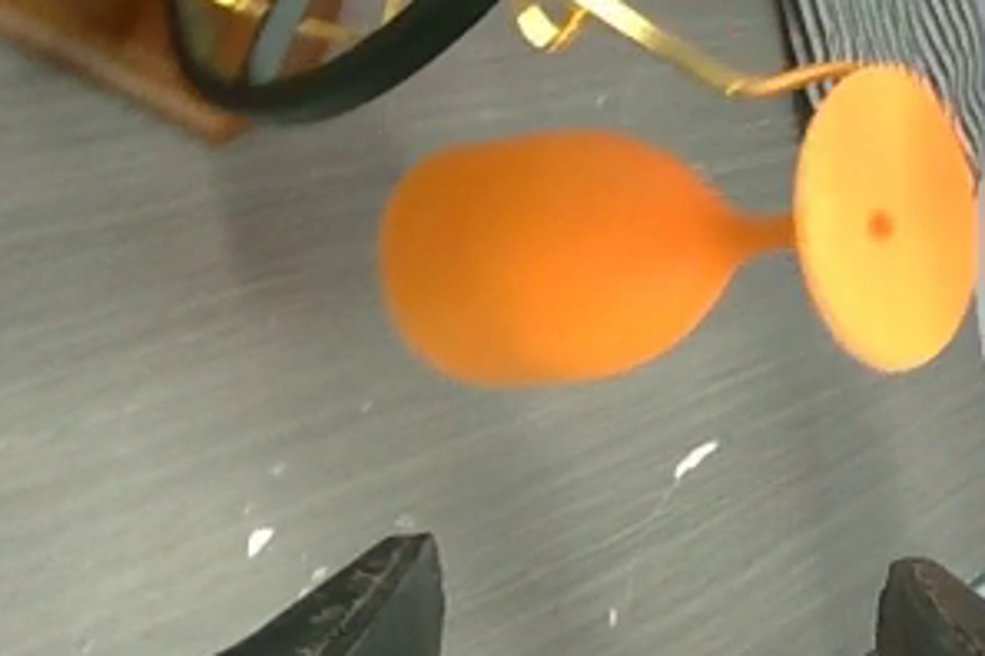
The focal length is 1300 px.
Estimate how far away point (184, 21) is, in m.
0.401
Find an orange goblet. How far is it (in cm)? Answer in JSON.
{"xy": [545, 256], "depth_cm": 36.8}
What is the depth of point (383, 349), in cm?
51.9
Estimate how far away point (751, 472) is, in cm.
67.6
